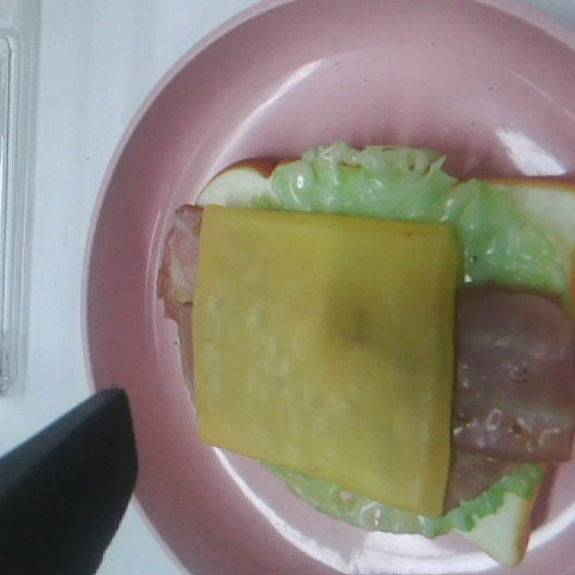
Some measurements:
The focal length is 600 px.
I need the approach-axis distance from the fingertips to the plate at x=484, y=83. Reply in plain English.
The plate at x=484, y=83 is 7.8 centimeters ahead.

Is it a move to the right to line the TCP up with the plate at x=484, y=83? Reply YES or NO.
YES

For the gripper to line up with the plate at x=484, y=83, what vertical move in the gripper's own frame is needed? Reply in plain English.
5.9 centimeters up relative to the gripper axis.

